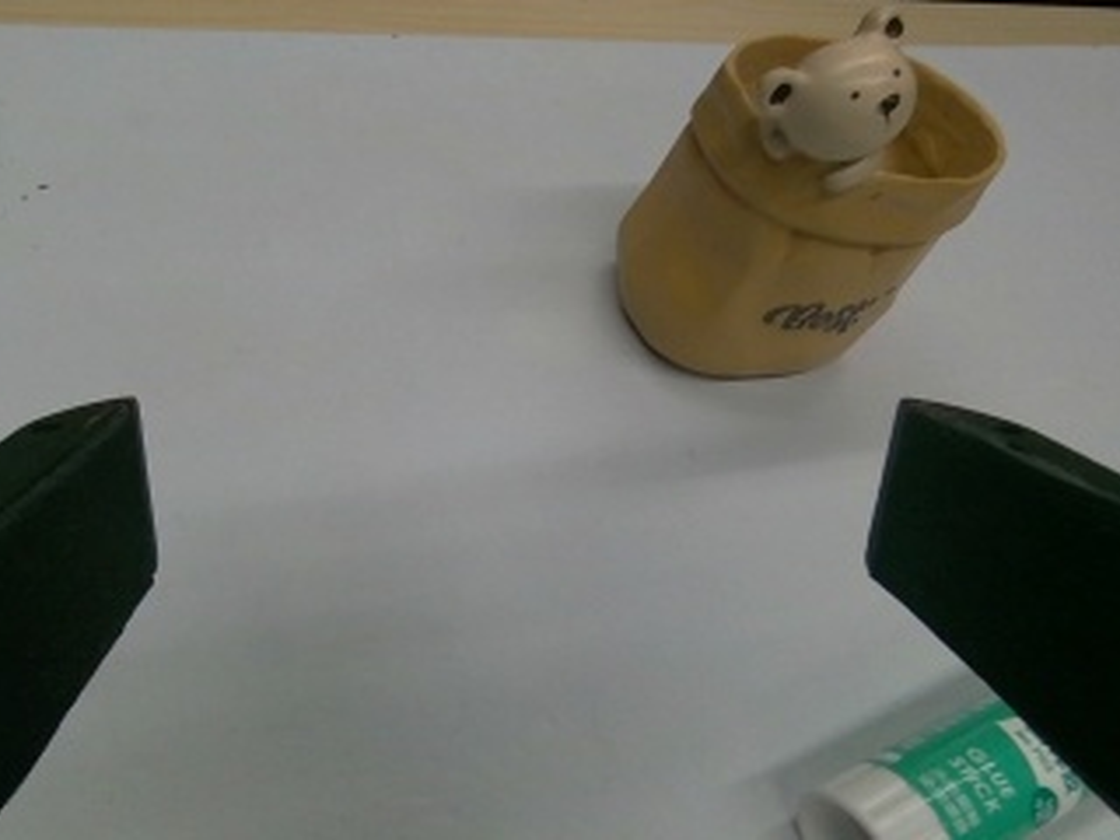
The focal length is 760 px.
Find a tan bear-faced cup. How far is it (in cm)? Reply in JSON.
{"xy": [834, 155], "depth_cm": 16.8}
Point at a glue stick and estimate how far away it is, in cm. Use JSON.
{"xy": [971, 782], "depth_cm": 14.9}
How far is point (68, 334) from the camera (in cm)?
21.5
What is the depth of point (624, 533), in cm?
20.2
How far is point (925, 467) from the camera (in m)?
0.087
